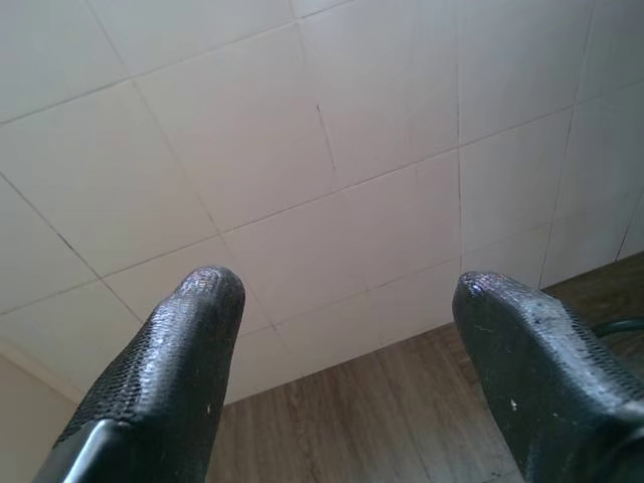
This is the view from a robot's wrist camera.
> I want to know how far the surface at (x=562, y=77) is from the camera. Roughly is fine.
From where the picture was taken, the surface at (x=562, y=77) is about 0.59 m away.
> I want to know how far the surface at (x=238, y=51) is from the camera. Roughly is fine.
From where the picture was taken, the surface at (x=238, y=51) is about 0.47 m away.
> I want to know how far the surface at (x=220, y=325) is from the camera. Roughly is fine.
From where the picture was taken, the surface at (x=220, y=325) is about 0.08 m away.
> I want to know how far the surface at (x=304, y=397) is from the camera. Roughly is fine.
From where the picture was taken, the surface at (x=304, y=397) is about 0.90 m away.
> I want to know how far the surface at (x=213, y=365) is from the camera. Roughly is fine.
From where the picture was taken, the surface at (x=213, y=365) is about 0.08 m away.
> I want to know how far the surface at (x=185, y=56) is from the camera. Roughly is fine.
From where the picture was taken, the surface at (x=185, y=56) is about 0.46 m away.
